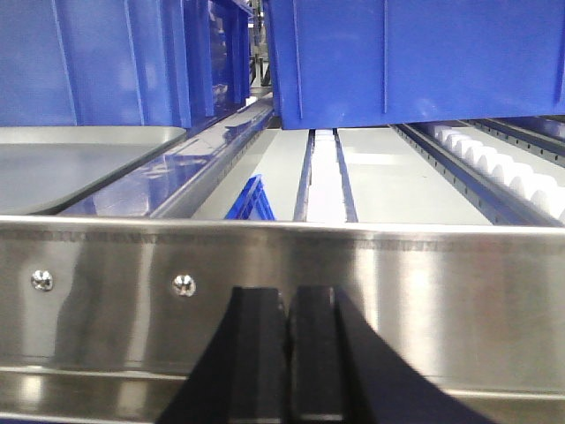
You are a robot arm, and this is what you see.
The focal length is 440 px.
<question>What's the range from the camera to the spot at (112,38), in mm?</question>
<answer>Estimated at 401 mm.</answer>
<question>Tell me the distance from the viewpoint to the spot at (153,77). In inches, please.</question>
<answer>The camera is 16.3 in from the spot at (153,77).</answer>
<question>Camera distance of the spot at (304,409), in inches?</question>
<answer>Approximately 2.8 in.</answer>
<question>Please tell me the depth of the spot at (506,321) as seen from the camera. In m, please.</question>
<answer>Roughly 0.164 m from the viewpoint.</answer>
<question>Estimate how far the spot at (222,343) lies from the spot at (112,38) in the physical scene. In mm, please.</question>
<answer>About 386 mm apart.</answer>
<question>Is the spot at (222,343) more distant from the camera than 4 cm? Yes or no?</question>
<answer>Yes</answer>
